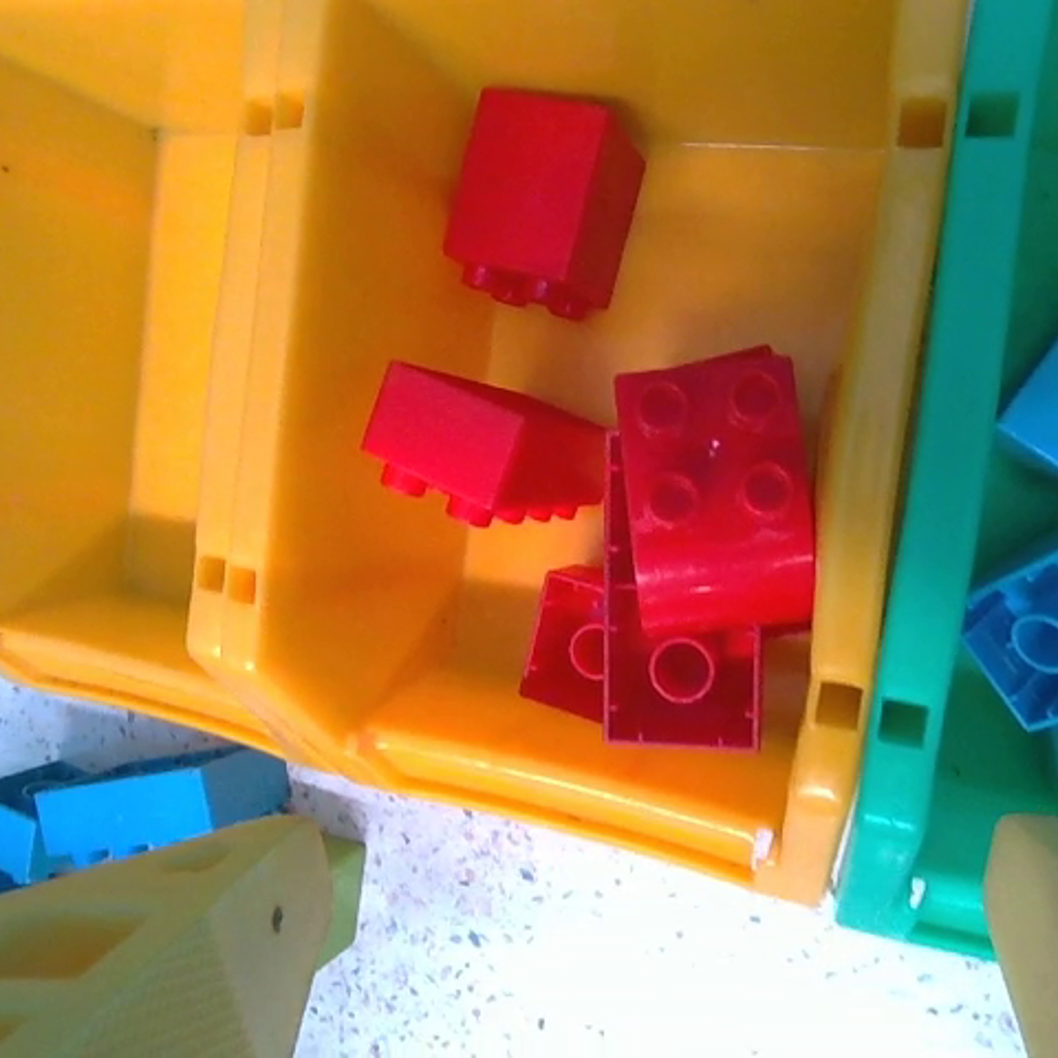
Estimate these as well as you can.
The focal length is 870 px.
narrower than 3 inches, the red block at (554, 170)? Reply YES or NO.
YES
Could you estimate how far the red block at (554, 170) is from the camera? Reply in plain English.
From the lens, the red block at (554, 170) is about 7.5 inches away.
